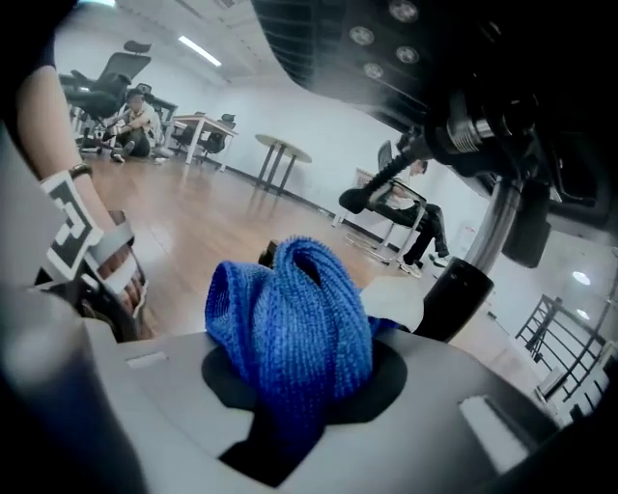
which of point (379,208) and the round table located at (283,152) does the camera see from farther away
The round table located at (283,152).
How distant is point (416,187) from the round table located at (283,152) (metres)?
2.29 metres.
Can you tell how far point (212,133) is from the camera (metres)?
2.12 metres.
